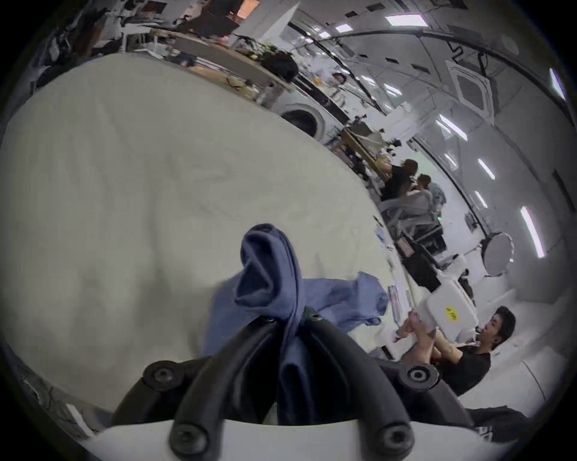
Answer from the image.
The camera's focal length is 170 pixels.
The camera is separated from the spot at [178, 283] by 182 millimeters.
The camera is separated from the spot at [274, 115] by 807 millimeters.
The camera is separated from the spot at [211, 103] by 440 millimeters.
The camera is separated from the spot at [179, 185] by 244 millimeters.
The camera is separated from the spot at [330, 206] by 592 millimeters.
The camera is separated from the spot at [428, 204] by 1106 millimeters.
